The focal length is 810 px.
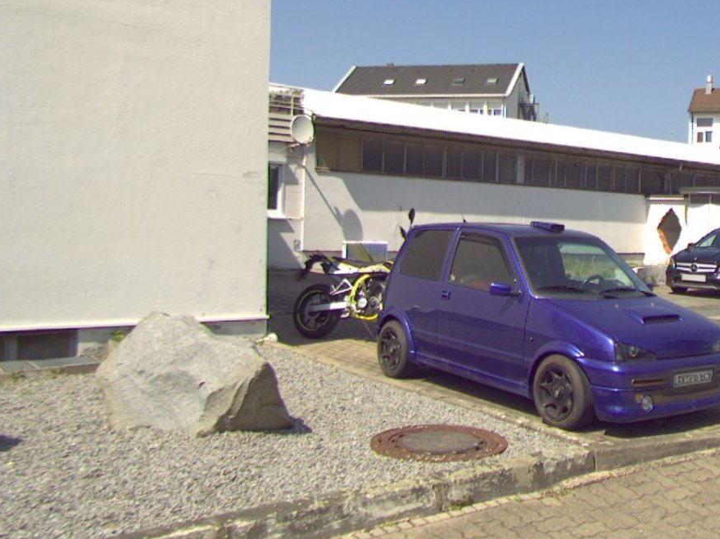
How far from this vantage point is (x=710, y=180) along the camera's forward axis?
2697 centimetres

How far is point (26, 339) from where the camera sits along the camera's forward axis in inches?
308

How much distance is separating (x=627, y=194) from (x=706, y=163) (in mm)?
3709

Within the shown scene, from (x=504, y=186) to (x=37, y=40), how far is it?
16.3 meters

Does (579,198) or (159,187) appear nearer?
(159,187)

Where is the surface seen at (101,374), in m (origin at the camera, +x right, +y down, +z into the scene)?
(-1.46, 0.58, 5.13)

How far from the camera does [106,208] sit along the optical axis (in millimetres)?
7924

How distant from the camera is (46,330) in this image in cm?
784

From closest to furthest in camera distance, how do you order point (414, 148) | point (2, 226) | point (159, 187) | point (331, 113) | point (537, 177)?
1. point (2, 226)
2. point (159, 187)
3. point (331, 113)
4. point (414, 148)
5. point (537, 177)

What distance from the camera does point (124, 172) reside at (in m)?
8.00

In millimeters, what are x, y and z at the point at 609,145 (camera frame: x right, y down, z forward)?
(7864, -3770, 24739)

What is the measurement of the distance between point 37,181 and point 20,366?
151cm

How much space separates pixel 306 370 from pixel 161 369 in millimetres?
2115

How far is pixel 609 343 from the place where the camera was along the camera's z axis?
16.8 feet

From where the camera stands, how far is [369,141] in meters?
20.6

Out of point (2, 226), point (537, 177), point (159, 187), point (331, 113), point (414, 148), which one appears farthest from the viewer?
point (537, 177)

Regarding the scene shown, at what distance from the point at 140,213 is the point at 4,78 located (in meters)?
1.52

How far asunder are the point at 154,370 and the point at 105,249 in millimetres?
3288

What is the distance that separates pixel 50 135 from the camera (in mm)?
7679

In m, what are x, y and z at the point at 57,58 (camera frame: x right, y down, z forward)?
(-2.57, -1.79, 7.68)

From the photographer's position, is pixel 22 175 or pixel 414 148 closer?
pixel 22 175

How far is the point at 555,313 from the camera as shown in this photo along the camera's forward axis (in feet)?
18.2
